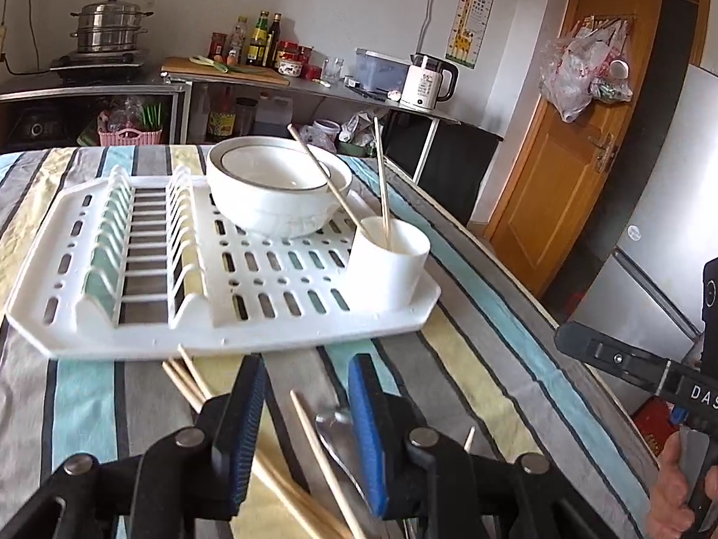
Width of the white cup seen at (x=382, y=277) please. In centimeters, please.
6.3 cm
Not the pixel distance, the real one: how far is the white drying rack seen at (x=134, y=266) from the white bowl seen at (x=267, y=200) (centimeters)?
13.7 cm
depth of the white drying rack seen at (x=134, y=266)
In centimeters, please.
32.2 cm
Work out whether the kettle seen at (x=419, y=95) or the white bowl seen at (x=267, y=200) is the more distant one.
The kettle
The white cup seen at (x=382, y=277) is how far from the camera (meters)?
0.312 m
